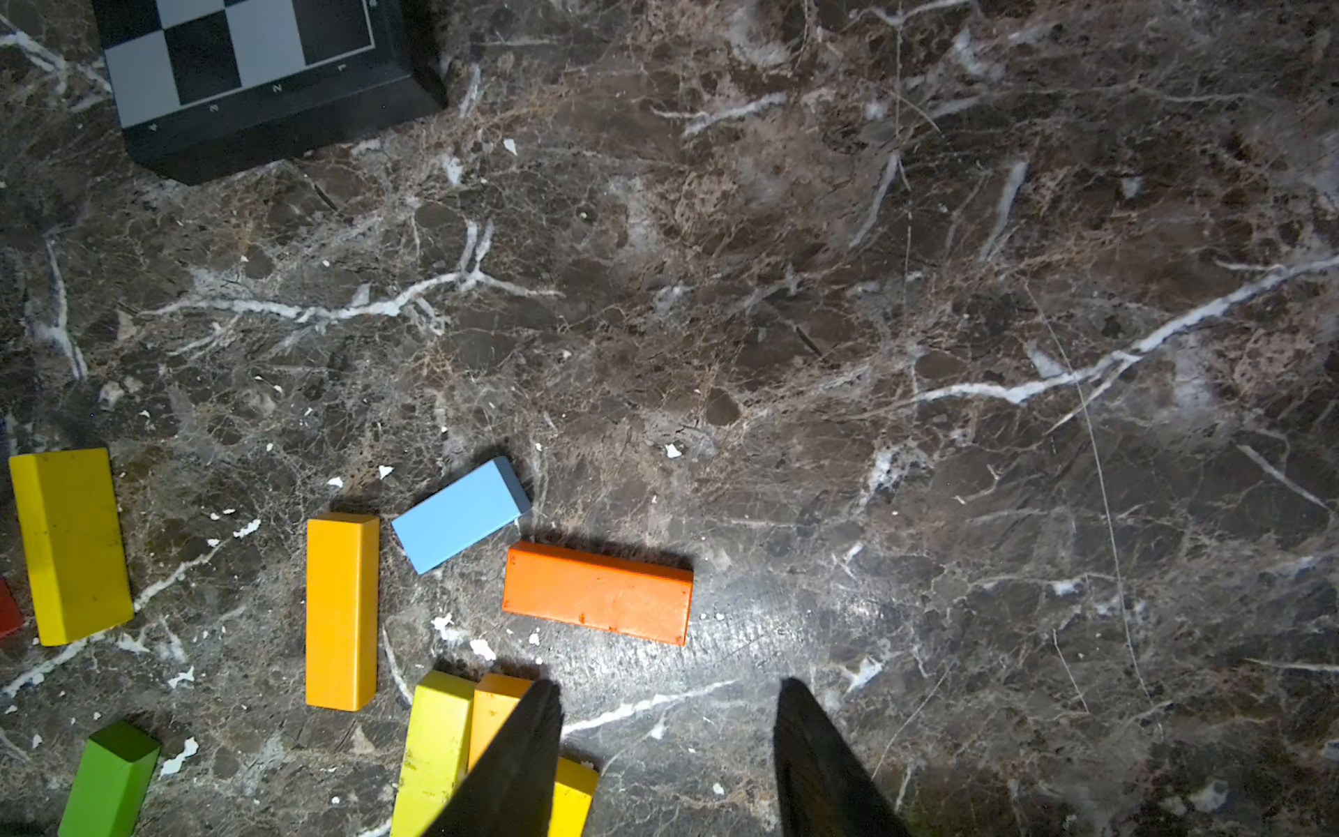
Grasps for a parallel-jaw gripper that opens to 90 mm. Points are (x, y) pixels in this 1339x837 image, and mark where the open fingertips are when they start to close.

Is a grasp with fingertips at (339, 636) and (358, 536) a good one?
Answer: No

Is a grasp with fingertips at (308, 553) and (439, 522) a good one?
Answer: No

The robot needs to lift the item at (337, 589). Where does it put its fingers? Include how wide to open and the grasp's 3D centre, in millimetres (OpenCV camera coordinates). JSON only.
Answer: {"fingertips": [[303, 599], [395, 612]], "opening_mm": 51, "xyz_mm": [-161, 86, 241]}

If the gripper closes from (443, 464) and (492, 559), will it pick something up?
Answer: Yes

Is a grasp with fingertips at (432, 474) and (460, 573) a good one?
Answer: Yes

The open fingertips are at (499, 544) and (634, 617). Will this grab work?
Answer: No

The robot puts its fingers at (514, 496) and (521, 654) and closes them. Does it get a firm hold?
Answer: No

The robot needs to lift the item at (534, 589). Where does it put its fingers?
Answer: [[593, 642], [606, 530]]

